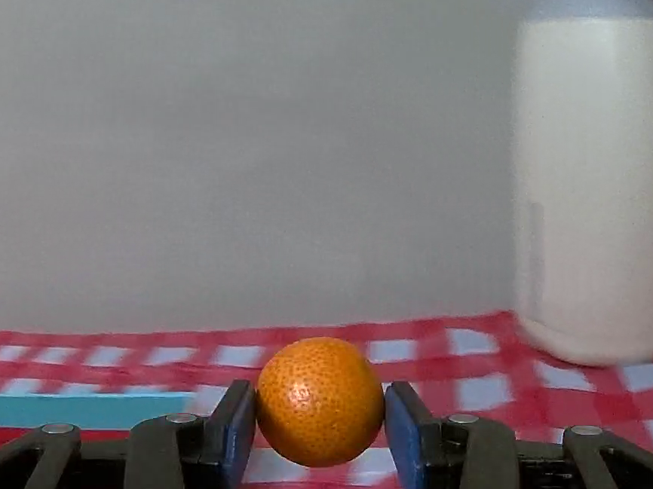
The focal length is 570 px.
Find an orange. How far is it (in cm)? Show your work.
Position in the image: (320, 398)
Opposite edges: (320, 337), (320, 466)
Size in pixels = 466 - 337 = 129 px
Real size: about 3.2 cm
Depth = focal length * real size / size in pixels = 570 * 3.2 / 129 = 14.1 cm
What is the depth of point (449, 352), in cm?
36.7
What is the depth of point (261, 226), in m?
0.46
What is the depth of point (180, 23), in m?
0.42
